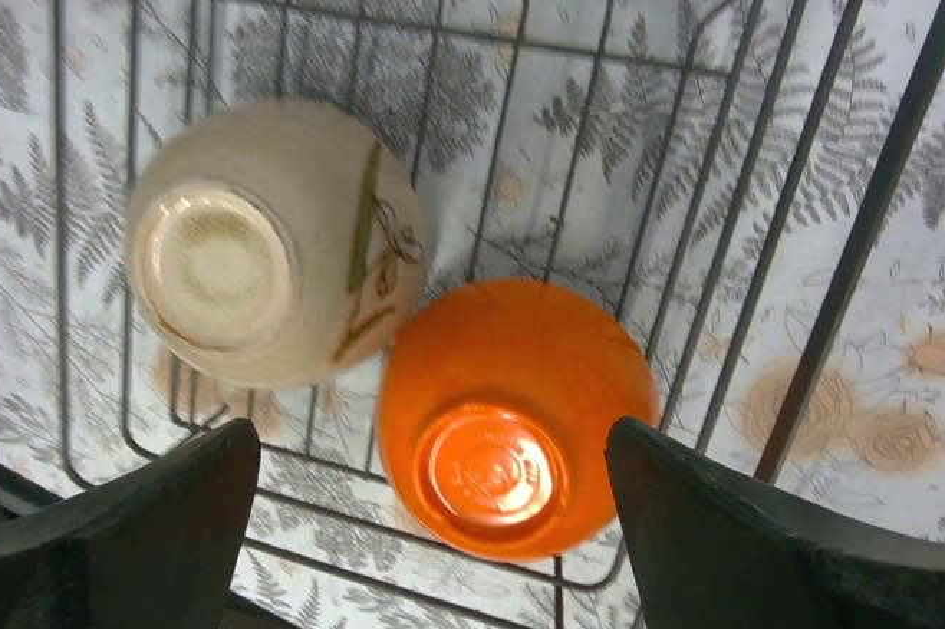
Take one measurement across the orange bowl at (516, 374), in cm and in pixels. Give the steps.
Physical size ≈ 10.4 cm
Edges: (451, 544), (567, 291)
Size in the image = √((567 - 451)² + (544 - 291)²) = 278 px
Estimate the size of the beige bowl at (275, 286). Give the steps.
Physical size ≈ 10.7 cm
Edges: (136, 302), (411, 188)
Size in the image = √((411 - 136)² + (302 - 188)²) = 298 px
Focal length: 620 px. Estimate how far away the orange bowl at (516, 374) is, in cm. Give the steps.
Depth = focal length · physical size / size in the image = 620 · 10.4 / 278 = 23.2 cm
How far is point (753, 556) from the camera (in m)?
0.080
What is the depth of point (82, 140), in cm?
30.0
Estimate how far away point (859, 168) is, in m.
0.232
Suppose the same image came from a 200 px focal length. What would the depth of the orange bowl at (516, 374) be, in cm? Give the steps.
Depth = focal length · physical size / size in the image = 200 · 10.4 / 278 = 7.5 cm
